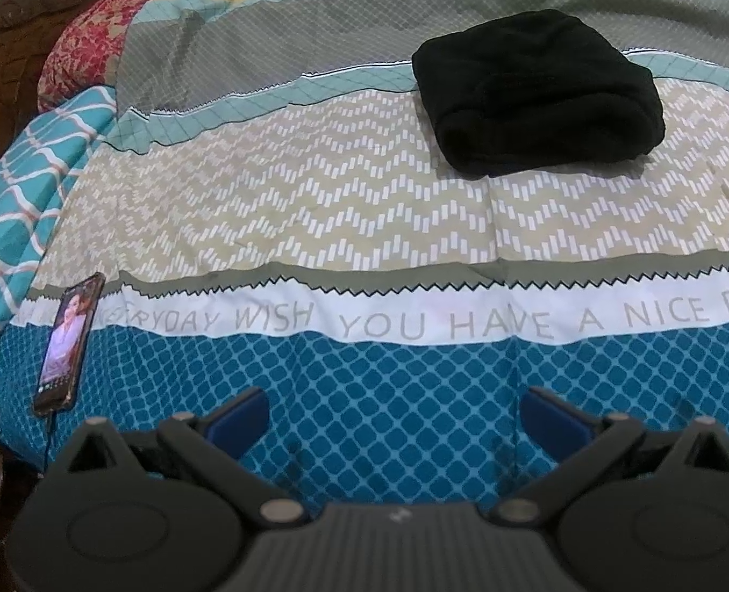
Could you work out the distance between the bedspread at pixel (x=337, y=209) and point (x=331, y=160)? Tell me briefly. approx 57 mm
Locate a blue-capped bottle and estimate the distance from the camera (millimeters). I can't find the blue-capped bottle in this picture.
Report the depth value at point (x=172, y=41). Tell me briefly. 466 mm.
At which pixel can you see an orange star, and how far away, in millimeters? This photo doesn't show any orange star.
